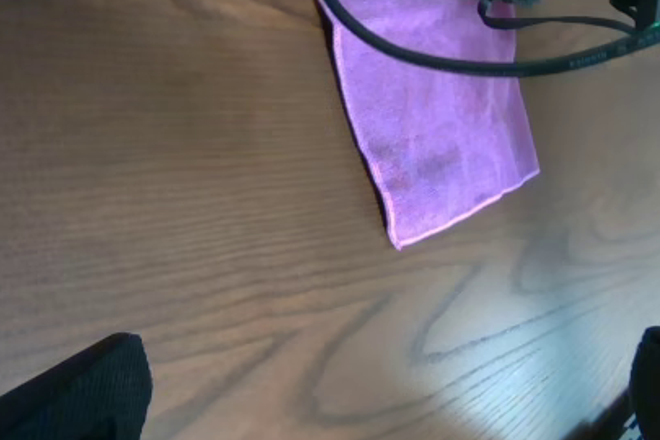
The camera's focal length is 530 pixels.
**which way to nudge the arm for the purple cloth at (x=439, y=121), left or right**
My answer: right.

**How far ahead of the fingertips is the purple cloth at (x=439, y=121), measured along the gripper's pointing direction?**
Around 0.328 m to go.

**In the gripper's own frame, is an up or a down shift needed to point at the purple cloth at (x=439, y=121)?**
Go down.

